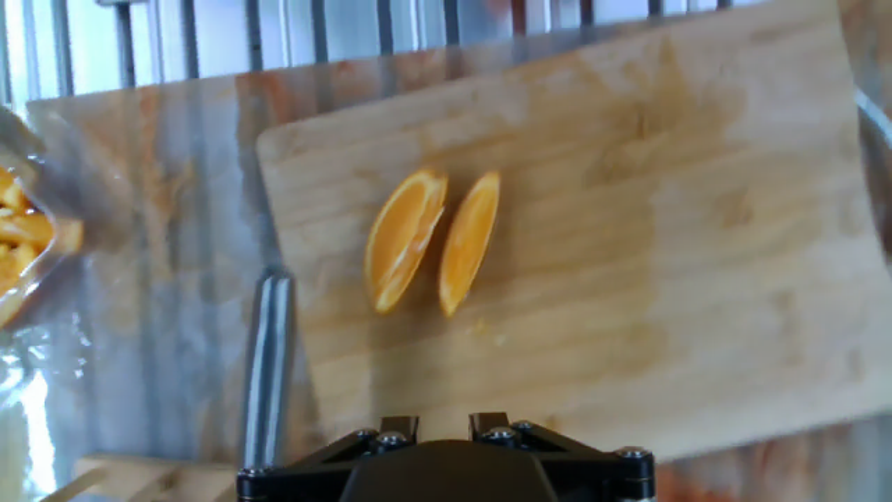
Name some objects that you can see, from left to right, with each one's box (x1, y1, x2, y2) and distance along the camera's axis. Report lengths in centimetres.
- clear plastic container: [0, 109, 84, 329], 36.5 cm
- wooden cutting board: [258, 0, 892, 459], 35.9 cm
- orange wedge: [364, 169, 447, 314], 34.0 cm
- orange wedge: [439, 172, 500, 317], 34.5 cm

